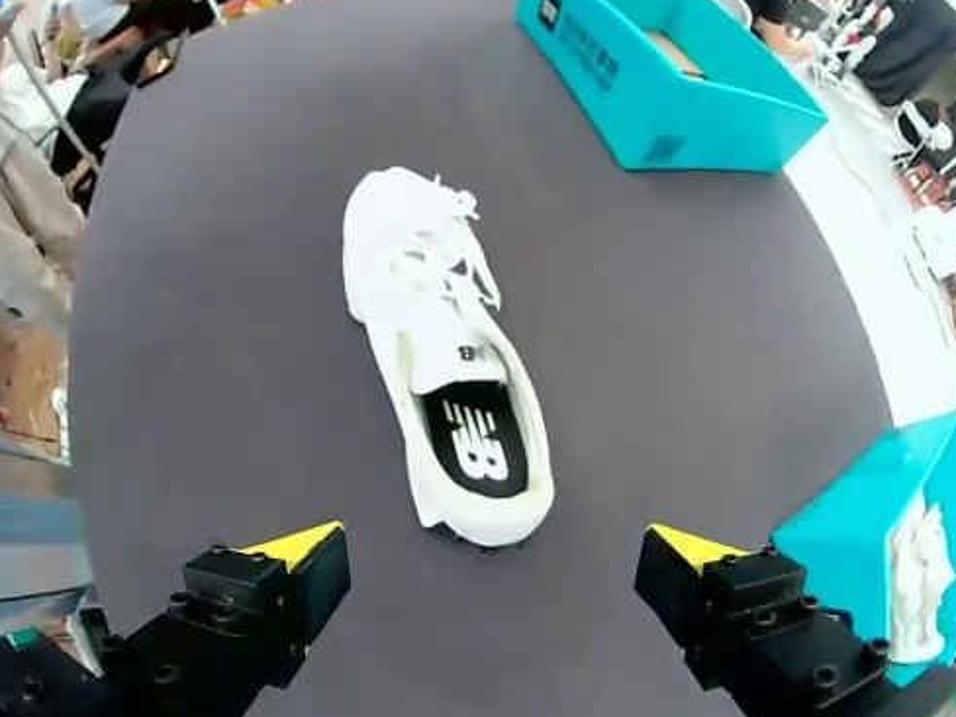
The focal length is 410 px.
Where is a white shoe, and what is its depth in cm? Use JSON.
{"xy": [418, 277], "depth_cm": 24.1}
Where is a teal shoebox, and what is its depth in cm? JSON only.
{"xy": [653, 126], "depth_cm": 33.0}
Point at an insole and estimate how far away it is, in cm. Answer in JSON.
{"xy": [475, 430], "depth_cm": 26.7}
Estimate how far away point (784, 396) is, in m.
0.359
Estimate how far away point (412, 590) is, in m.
0.271
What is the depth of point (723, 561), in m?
0.070
